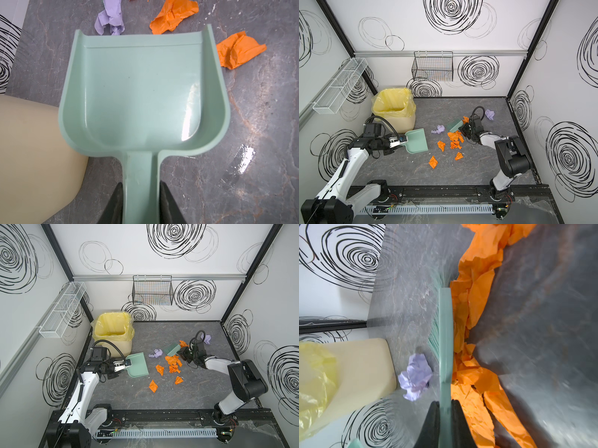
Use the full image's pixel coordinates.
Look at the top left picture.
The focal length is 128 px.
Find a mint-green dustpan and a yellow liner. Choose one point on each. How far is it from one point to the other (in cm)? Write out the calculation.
Mint-green dustpan: pixel (142, 88), depth ~ 13.4 cm
Yellow liner: pixel (11, 157), depth ~ 13.6 cm
Gap in the image plane ~ 15.7 cm
Depth gap = 13.6 - 13.4 = 0.2 cm
Distance = sqrt(gap in the image plane**2 + depth gap**2) = sqrt(15.7**2 + 0.2**2) = 15.7 cm
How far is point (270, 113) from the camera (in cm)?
18.1
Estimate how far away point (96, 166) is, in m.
0.265
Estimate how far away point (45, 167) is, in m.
0.174
